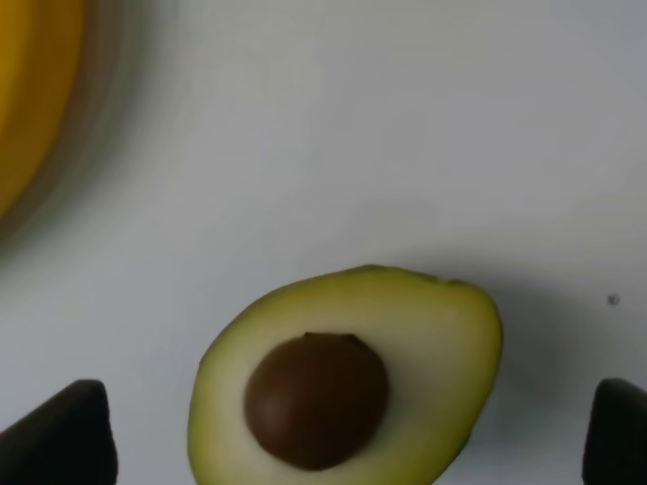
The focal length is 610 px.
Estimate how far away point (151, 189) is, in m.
0.194
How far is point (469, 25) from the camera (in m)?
0.168
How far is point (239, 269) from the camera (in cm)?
19.4
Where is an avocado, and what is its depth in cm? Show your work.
Pixel: (351, 378)
Edges: (197, 374), (495, 374)
Size in pixels = 495 − 197 = 298 px
Real size ≈ 7.6 cm
Distance from the camera = focal length × real size / size in pixels = 610 × 7.6 / 298 = 15.6 cm
